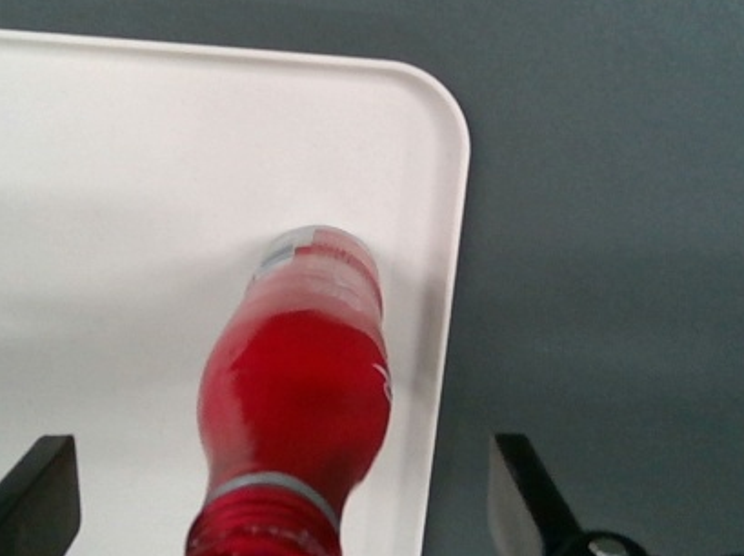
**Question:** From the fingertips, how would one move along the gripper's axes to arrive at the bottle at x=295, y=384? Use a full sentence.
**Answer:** The fingertips will meet the bottle at x=295, y=384 after a gripper-frame move of 4 millimetres right, 11 millimetres up and 11 millimetres forward.

